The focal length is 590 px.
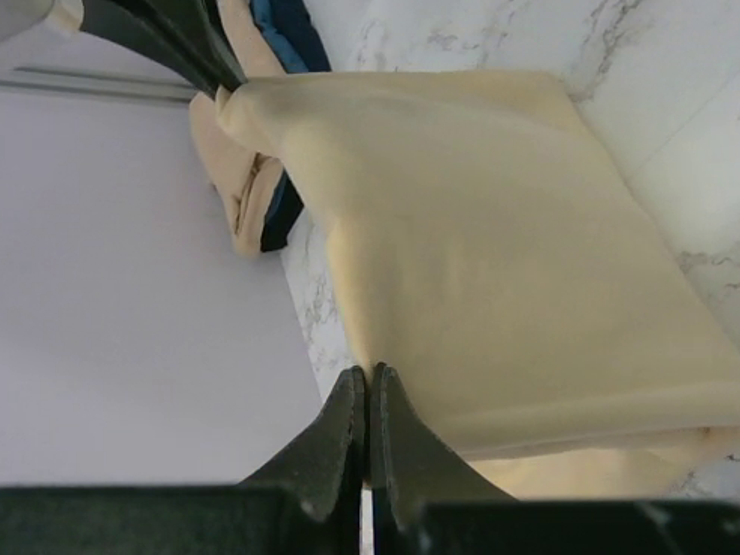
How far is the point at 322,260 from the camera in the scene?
68.1 centimetres

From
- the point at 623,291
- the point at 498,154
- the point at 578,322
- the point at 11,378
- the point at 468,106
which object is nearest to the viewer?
the point at 578,322

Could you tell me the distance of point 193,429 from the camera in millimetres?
620

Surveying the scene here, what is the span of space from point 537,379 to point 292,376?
547 mm

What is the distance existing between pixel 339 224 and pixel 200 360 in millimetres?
522

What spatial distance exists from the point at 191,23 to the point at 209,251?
1.849ft

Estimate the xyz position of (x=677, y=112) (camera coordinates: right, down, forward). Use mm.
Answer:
(154, -83, 295)

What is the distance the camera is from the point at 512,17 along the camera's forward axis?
1.304 feet

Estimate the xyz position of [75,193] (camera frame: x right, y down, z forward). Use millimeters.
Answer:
(-358, -102, 725)

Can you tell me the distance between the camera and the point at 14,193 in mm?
690

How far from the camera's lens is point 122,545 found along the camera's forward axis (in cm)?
3.2

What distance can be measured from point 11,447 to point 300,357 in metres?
0.316

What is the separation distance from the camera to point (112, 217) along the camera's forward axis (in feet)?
2.386

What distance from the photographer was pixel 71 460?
552 mm

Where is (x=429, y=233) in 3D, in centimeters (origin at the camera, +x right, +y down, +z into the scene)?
(2.1, -1.5, 20.8)

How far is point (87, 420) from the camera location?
57.9 cm

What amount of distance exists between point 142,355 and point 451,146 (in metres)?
0.503

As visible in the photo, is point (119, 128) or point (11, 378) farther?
point (119, 128)

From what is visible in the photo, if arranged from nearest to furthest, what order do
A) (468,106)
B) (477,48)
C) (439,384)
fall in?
(439,384)
(468,106)
(477,48)

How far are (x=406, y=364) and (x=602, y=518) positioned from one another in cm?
13.4

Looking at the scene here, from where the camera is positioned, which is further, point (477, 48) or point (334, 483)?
point (477, 48)

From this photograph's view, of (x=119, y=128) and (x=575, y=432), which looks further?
(x=119, y=128)

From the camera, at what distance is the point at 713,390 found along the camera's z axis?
22.3 centimetres
